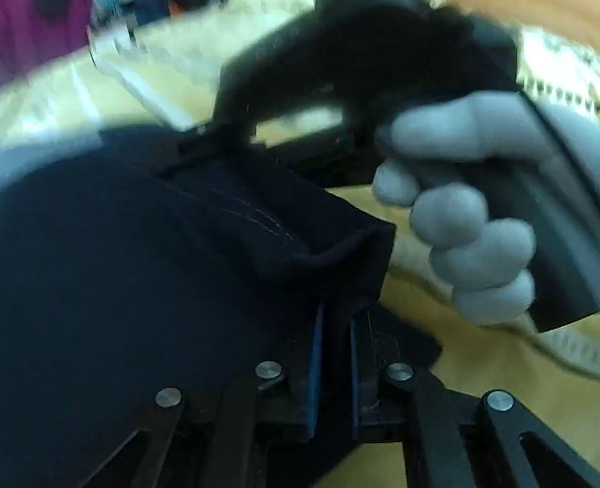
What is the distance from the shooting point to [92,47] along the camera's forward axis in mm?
827

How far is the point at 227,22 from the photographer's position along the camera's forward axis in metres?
0.753

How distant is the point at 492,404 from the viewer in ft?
0.189

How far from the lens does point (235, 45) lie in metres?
0.565

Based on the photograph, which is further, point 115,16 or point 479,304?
point 115,16

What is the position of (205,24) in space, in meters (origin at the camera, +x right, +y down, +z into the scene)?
(-0.323, -0.688, 0.825)

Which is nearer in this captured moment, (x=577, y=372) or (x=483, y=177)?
(x=483, y=177)

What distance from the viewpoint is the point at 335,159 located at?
0.133 metres

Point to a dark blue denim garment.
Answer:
[105, 291]

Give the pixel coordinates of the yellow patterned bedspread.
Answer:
[525,359]

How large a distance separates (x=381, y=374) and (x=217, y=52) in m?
0.642

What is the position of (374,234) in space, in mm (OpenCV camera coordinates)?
(28, -3, 119)

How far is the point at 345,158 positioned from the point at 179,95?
350 millimetres

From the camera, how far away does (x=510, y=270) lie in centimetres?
9.1

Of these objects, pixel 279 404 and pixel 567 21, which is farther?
pixel 567 21

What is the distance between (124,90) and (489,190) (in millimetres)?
530

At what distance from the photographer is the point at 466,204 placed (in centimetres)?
9.3

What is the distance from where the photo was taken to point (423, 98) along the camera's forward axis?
0.325 feet

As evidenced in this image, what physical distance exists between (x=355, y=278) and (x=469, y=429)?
0.072 metres
